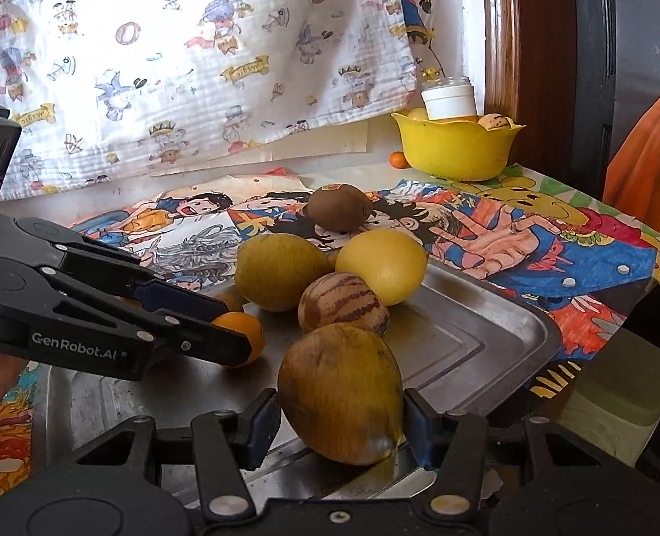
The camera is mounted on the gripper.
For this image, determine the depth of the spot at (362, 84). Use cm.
Approximately 56.7 cm
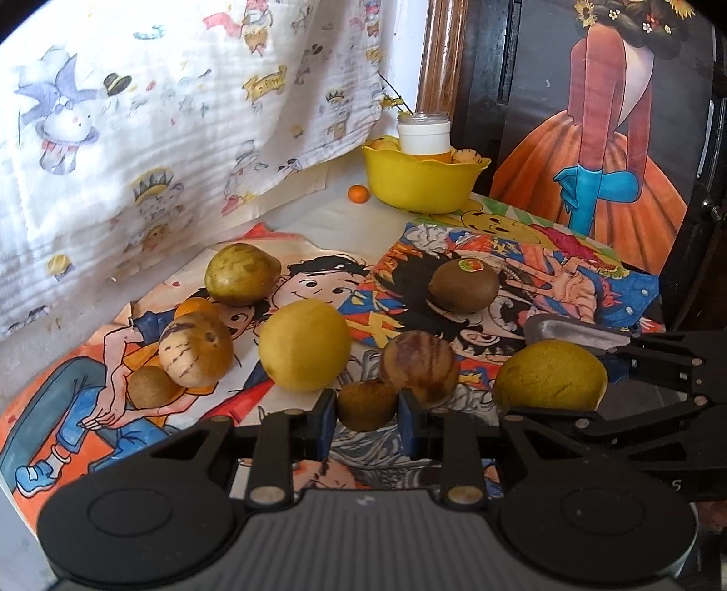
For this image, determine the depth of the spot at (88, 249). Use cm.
Approximately 14.6 cm
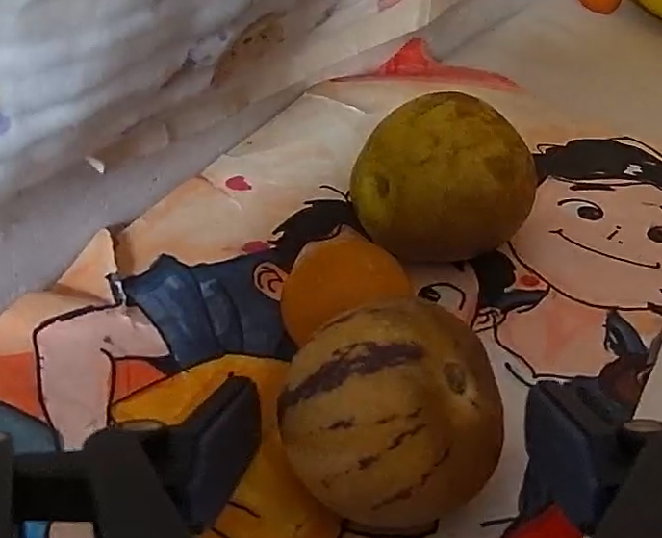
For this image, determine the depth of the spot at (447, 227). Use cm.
Approximately 20.2 cm
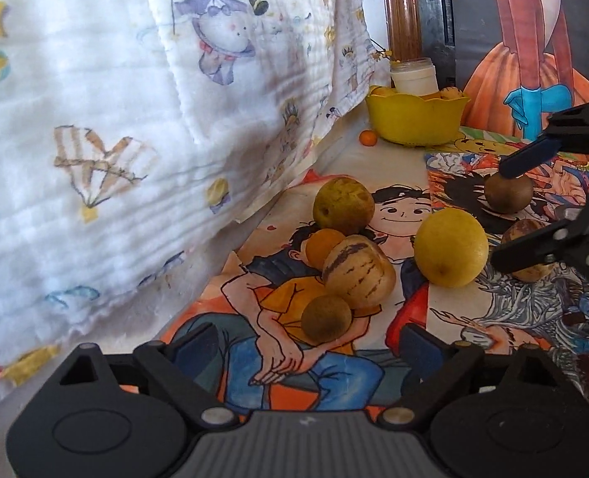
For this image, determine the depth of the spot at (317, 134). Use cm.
Approximately 33.3 cm
